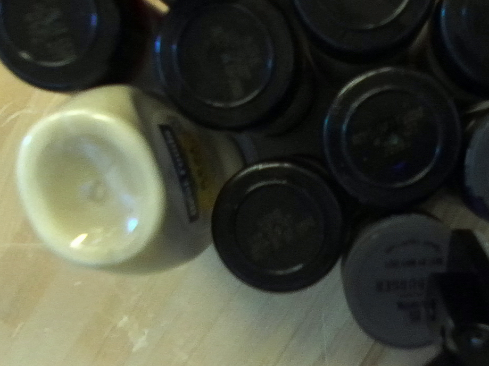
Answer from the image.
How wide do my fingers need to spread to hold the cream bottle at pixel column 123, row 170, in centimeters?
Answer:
Maybe 6.1 centimeters.
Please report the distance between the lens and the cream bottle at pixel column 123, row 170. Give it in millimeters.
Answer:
Close to 150 millimeters.
